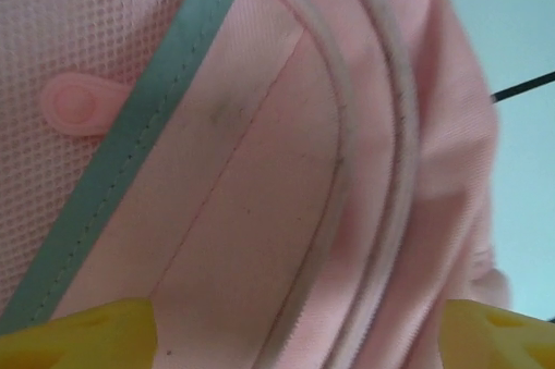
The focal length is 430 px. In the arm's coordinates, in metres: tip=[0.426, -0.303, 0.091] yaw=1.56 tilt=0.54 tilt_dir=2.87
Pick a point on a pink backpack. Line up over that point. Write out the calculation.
Pink backpack: pixel (219, 111)
Going straight down, the gripper lands at: (287, 299)
Gap right in the picture ≈ -0.018 m
Gap up in the picture ≈ 0.048 m
Picture right, in the arm's axes = (cos(yaw), sin(yaw)) = (cos(1.56), sin(1.56)) = (0.011, 1.000)
Picture up, in the arm's axes = (-sin(yaw), cos(yaw)) = (-1.000, 0.011)
Move = gap right × picture right + gap up × picture up = -0.018 × (0.011, 1.000) + 0.048 × (-1.000, 0.011) = (-0.048, -0.017) m
Goal = tip + move = (0.426, -0.303) + (-0.048, -0.017) = (0.378, -0.320) m
Length of the move = √((-0.048)² + (-0.017)²) = 0.051 m
Lined up before moving (within 0.02 m)? 0.051 ≥ 0.02, so no
